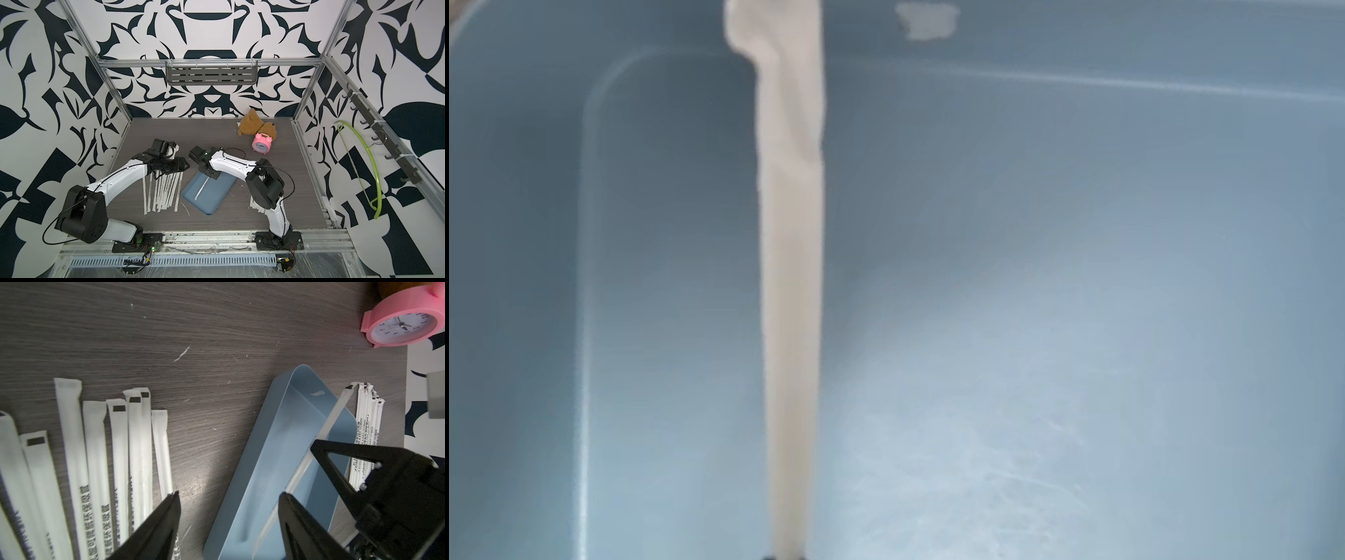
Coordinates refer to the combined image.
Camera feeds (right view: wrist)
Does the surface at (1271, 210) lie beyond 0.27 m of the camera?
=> nope
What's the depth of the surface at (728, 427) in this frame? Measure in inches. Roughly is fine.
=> 5 in
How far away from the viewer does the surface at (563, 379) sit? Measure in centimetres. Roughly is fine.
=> 13 cm
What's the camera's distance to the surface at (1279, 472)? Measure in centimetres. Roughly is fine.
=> 15 cm
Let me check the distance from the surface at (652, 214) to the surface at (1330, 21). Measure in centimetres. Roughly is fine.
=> 11 cm
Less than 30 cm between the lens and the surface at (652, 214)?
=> yep
